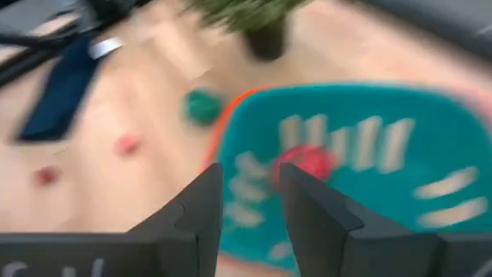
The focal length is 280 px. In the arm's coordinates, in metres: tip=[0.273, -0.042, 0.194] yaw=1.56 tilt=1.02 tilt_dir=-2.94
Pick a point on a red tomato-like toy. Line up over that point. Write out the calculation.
Red tomato-like toy: pixel (310, 157)
Spot straight below the gripper: (307, 260)
Gap right in the image ≈ 0.020 m
Gap up in the image ≈ 0.088 m
Image right, in the arm's axes = (cos(yaw), sin(yaw)) = (cos(1.56), sin(1.56)) = (0.011, 1.000)
Image up, in the arm's axes = (-sin(yaw), cos(yaw)) = (-1.000, 0.011)
Move = gap right * image right + gap up * image up = 0.020 * (0.011, 1.000) + 0.088 * (-1.000, 0.011) = (-0.088, 0.021) m
Target = tip + move = (0.273, -0.042) + (-0.088, 0.021) = (0.185, -0.021) m
Length of the move = sqrt((-0.088)^2 + 0.021^2) = 0.090 m
Already lined up (within 0.02 m)? 0.090 >= 0.02, so no
